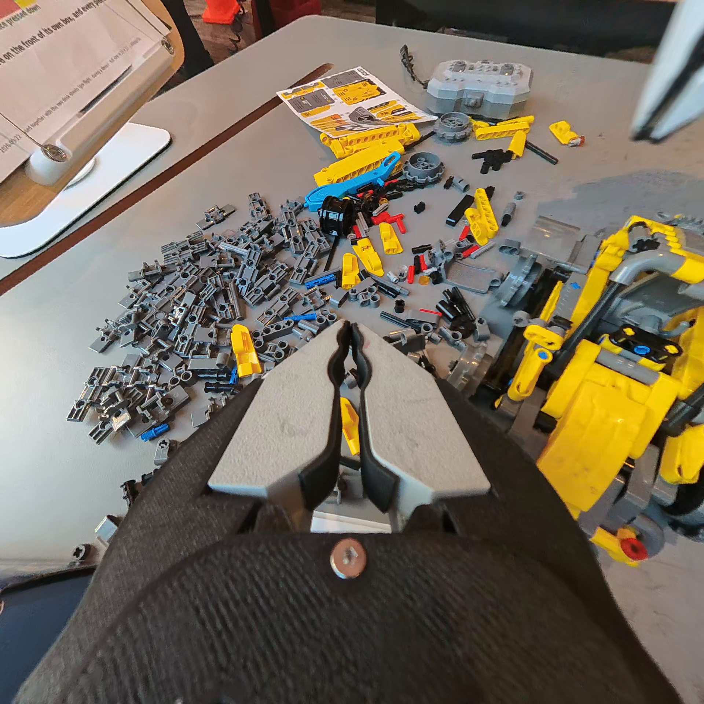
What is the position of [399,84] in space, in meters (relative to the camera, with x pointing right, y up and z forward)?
(0.062, 0.349, 0.386)

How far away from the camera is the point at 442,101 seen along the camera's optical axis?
320 millimetres

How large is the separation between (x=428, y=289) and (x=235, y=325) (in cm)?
14.6

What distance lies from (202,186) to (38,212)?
0.456 feet

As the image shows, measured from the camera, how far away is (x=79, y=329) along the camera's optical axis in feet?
0.759

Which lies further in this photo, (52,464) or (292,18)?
(292,18)

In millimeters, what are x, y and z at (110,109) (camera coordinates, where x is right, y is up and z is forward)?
(-199, 200, 243)

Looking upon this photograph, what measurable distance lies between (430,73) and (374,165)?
0.764 feet

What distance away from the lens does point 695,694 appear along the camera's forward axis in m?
0.121

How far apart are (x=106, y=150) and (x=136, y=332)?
294mm

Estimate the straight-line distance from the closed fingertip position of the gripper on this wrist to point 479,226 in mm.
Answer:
163

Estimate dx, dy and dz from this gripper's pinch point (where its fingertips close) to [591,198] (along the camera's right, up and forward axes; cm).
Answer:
(21.3, 12.1, 11.0)

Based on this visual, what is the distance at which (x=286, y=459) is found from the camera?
7.0 centimetres

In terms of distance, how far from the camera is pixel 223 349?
21.1cm

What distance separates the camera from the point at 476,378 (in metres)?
0.158

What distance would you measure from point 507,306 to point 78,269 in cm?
36.2

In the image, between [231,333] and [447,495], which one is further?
[231,333]

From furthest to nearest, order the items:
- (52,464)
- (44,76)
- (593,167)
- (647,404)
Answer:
1. (593,167)
2. (44,76)
3. (52,464)
4. (647,404)

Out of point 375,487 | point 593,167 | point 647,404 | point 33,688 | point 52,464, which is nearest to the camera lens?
point 33,688

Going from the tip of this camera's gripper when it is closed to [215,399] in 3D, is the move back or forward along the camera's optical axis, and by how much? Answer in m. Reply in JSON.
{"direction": "forward", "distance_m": 0.041}

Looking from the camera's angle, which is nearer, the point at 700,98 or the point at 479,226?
the point at 700,98

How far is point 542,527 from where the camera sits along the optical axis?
0.189ft

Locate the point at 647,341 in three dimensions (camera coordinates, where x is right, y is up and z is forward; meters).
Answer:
(0.127, 0.004, 0.126)

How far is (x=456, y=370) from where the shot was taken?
0.526 feet

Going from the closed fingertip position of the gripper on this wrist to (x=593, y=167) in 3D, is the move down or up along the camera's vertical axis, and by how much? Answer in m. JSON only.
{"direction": "up", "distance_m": 0.161}

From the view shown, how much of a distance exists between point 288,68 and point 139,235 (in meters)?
0.358

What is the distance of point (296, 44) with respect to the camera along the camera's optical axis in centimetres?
47.2
